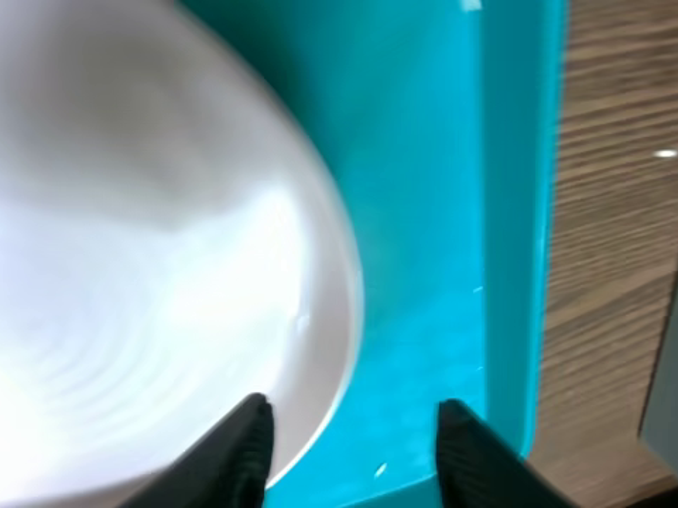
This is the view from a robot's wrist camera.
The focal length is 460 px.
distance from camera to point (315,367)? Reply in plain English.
Depth: 5.8 inches.
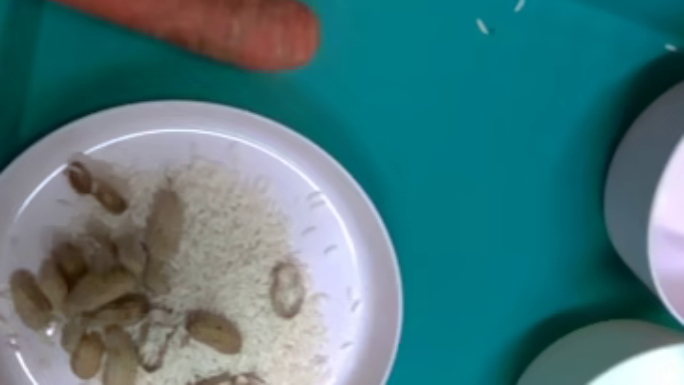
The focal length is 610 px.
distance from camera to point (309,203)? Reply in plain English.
Depth: 10.1 inches.
